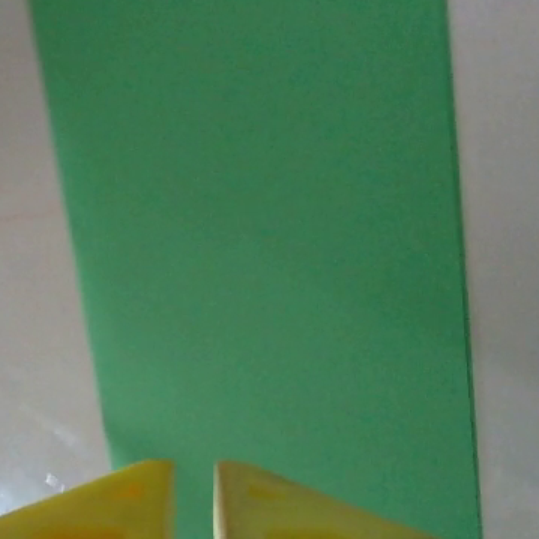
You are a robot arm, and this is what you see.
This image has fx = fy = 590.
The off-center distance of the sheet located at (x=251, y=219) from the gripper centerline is 13 millimeters to the right.
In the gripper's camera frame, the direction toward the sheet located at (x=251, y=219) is up.
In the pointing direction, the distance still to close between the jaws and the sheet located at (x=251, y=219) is 55 millimeters.
